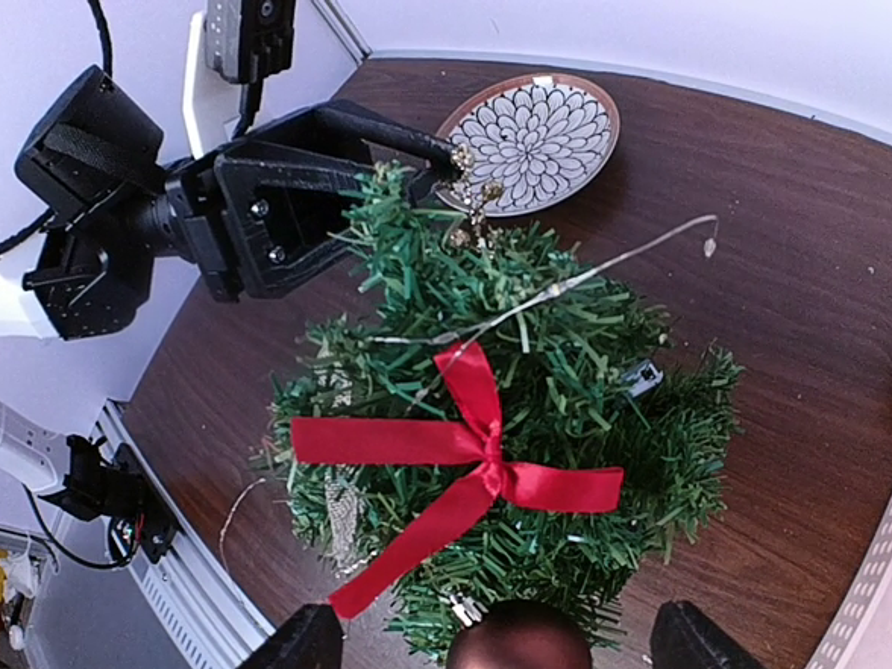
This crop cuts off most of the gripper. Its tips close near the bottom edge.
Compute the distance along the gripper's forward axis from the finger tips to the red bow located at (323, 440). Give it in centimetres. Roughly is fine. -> About 4cm.
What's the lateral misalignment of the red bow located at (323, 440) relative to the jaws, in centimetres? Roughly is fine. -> Best guess: 4cm to the left.
